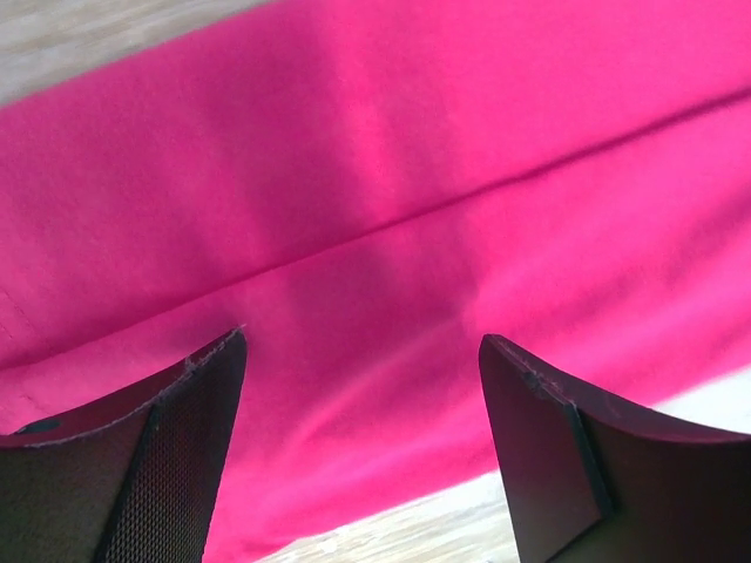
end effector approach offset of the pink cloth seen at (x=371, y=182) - 38 millimetres
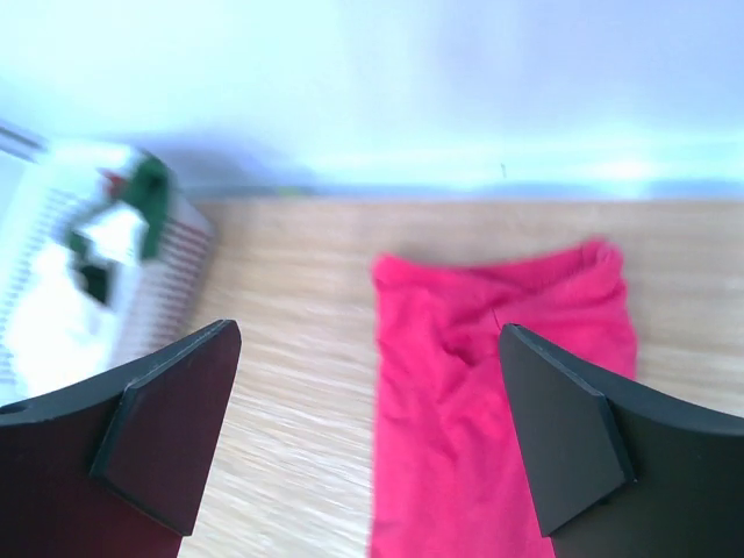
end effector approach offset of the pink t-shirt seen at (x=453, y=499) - 6 millimetres
